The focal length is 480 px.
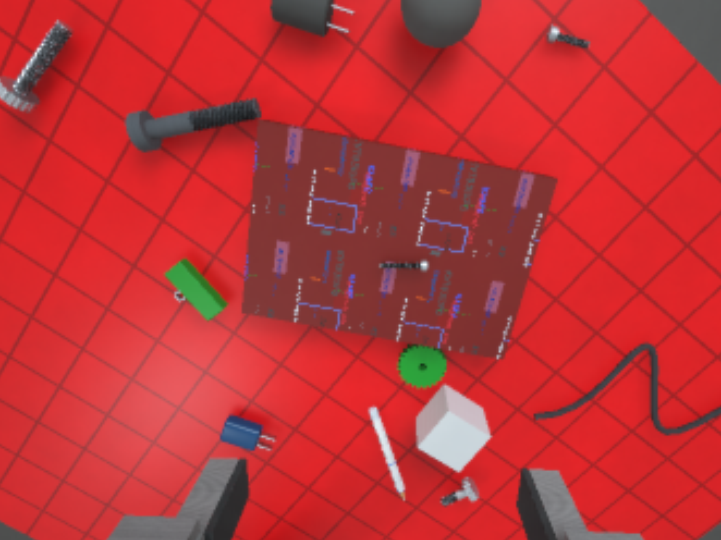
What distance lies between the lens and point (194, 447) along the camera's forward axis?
510mm

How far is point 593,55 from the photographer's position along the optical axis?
37.6 cm

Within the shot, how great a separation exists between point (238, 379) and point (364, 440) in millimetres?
144

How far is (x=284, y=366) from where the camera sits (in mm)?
475

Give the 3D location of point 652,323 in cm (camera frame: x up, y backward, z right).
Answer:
(-5.1, -43.1, 27.4)

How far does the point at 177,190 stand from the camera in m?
0.434

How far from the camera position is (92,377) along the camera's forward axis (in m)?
0.495

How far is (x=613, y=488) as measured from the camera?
486 millimetres

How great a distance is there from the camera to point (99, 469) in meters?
0.528

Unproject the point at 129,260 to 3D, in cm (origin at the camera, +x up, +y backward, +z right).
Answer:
(0.7, -45.6, -20.9)

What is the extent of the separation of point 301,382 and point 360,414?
0.069m

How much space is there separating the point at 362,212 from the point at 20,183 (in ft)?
0.986

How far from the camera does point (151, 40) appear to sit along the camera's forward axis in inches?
15.81
